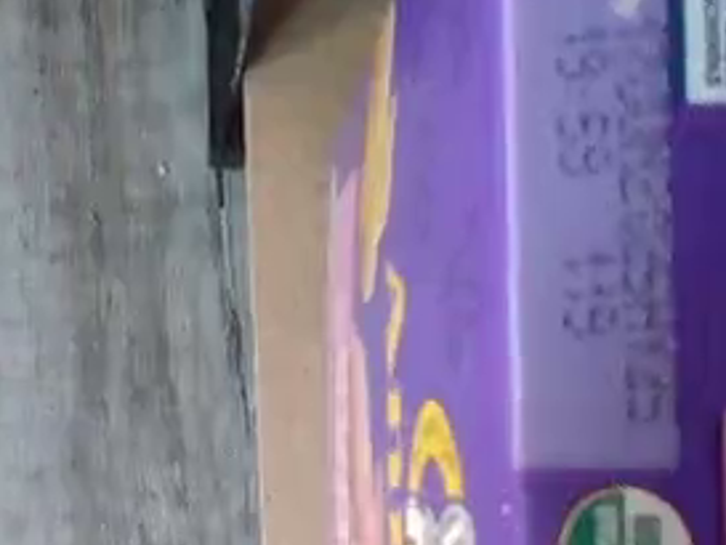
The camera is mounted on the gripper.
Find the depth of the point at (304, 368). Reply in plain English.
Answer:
Relative to the camera, the point at (304, 368) sits at a depth of 32.3 centimetres.
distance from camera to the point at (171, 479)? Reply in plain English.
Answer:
The point at (171, 479) is at a depth of 39.0 centimetres.
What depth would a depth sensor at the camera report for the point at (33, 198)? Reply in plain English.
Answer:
By my estimate, the point at (33, 198) is 39.3 centimetres from the camera.
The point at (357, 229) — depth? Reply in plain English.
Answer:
Relative to the camera, the point at (357, 229) sits at a depth of 23.4 centimetres.
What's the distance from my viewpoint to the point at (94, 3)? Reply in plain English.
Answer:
The range from the camera to the point at (94, 3) is 40.1 centimetres.
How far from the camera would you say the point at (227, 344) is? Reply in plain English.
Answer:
Looking through the camera, the point at (227, 344) is about 39.6 centimetres away.
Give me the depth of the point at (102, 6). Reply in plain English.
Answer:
The distance from the camera to the point at (102, 6) is 40.2 centimetres.
